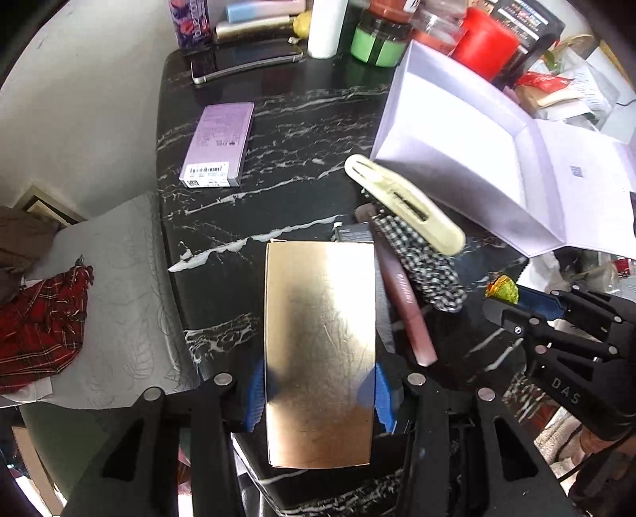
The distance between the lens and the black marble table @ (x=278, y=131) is 19.8 cm.
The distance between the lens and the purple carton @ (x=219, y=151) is 17.0 cm.
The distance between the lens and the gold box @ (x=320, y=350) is 8.9 cm.
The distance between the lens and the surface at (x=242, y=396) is 6.9 cm.
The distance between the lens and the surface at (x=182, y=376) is 39.9 cm.
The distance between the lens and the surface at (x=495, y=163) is 22.7 cm.
